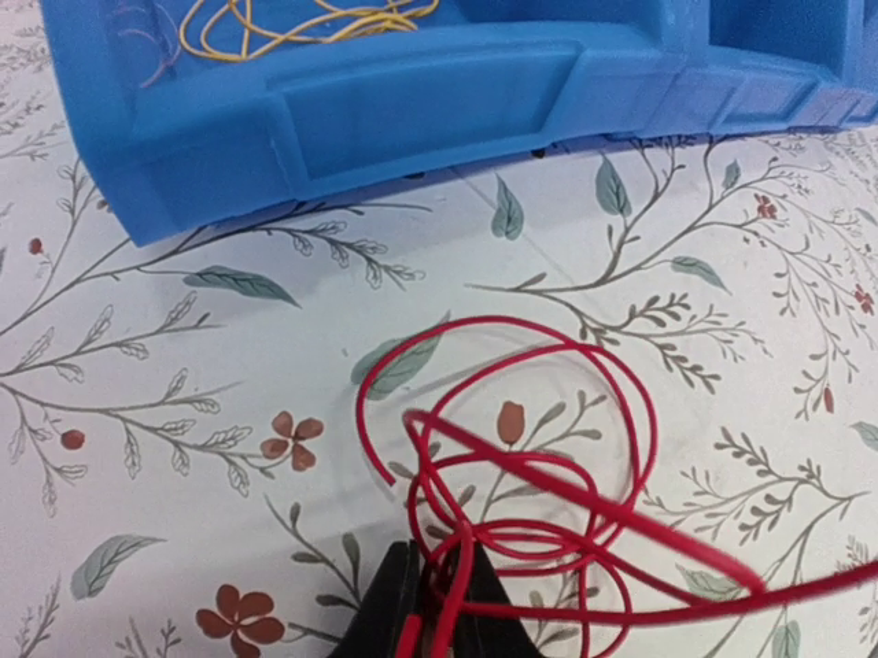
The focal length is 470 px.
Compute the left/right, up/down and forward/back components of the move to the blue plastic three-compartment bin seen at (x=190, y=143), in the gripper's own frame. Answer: 47 mm left / 85 mm up / 21 mm forward
